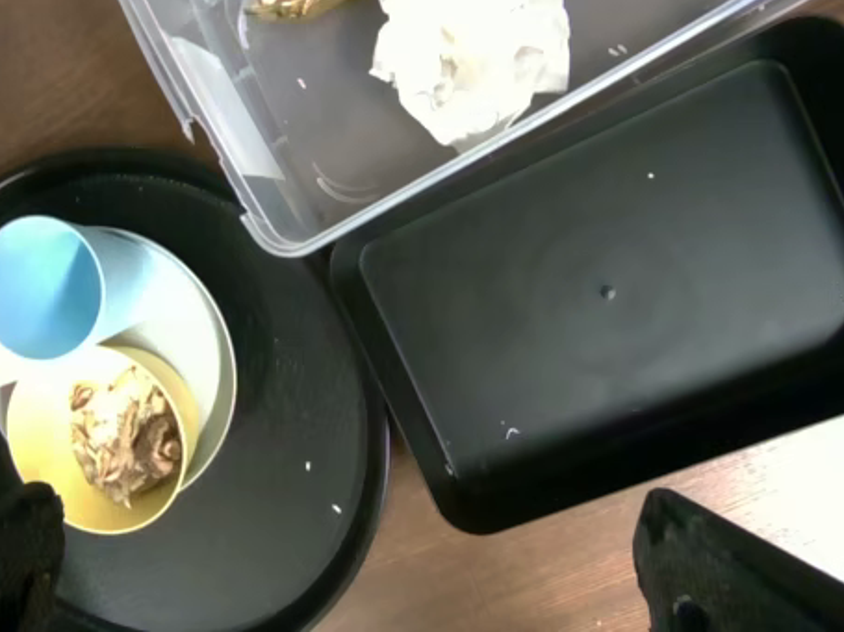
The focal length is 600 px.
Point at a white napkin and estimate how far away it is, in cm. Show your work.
Position in the image: (472, 49)
Endpoints: (373, 58), (568, 58)
Span in pixels = 568 - 373 = 195 px
Real span ≈ 10.0 cm
Distance from the camera = focal length × real span / span in pixels = 600 × 10.0 / 195 = 30.8 cm
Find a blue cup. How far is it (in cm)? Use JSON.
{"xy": [38, 290], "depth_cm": 33.8}
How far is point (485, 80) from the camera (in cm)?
31.4
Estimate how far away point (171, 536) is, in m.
0.421
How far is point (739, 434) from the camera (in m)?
0.330
